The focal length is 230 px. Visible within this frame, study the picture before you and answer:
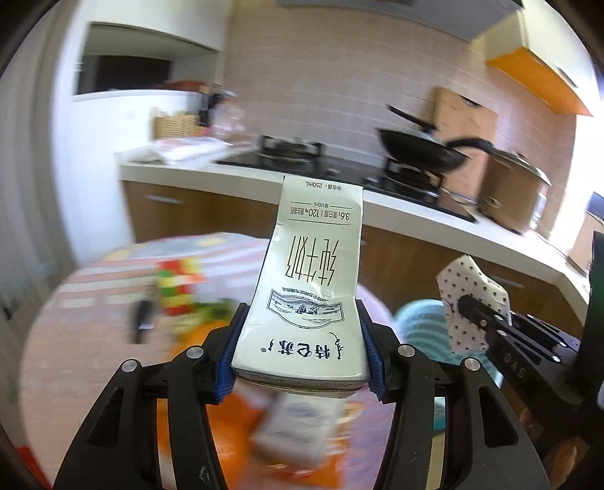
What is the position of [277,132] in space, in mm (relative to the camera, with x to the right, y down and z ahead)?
(-113, -539, 969)

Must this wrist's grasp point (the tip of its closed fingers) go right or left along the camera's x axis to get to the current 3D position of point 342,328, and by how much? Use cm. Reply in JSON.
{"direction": "right", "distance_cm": 1.8}

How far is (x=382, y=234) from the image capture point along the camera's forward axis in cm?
48.1

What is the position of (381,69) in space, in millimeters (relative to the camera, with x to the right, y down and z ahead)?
(335, -760, 717)

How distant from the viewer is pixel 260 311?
0.101 meters

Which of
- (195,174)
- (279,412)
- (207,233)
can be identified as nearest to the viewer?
(279,412)

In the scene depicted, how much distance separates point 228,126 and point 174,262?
2.763 ft

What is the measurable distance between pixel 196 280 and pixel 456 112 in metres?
1.086

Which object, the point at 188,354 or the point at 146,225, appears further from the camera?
the point at 146,225

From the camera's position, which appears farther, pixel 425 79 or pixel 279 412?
pixel 425 79

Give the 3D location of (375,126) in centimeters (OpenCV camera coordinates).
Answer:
(31.2, -52.7, 85.5)

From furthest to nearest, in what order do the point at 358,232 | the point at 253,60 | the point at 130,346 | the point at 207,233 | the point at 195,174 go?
the point at 253,60 → the point at 207,233 → the point at 195,174 → the point at 130,346 → the point at 358,232

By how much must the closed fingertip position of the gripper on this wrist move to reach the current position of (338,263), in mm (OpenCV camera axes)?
(20, -27, -5)

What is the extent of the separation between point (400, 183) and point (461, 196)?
0.387 meters

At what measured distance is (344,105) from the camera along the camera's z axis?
84.2 cm

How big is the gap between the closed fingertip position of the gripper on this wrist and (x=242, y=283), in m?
0.247

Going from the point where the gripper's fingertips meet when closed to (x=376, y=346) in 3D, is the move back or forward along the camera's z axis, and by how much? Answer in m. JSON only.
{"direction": "back", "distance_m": 0.049}

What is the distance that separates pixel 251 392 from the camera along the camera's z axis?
171 millimetres

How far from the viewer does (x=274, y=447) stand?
0.423ft

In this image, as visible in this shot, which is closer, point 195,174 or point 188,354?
point 188,354

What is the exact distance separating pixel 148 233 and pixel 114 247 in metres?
0.142

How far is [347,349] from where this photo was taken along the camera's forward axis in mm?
88

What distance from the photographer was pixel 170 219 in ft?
2.002

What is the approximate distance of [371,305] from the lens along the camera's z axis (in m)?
0.370

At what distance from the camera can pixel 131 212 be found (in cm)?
64.5

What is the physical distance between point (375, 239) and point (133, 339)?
483 millimetres

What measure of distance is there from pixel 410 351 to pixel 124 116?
0.871m
